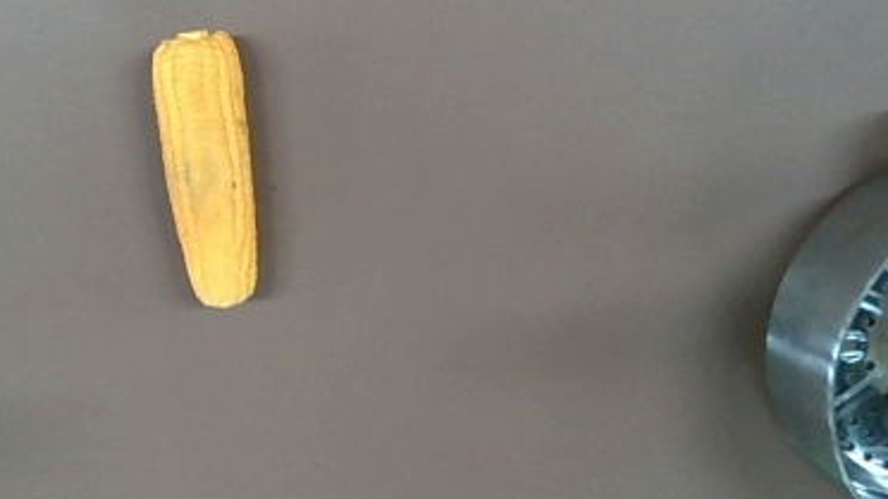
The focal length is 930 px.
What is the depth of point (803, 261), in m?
0.548
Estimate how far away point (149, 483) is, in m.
0.598
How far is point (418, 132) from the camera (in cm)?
54.9
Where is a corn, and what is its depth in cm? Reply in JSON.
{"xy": [196, 68], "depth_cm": 49.9}
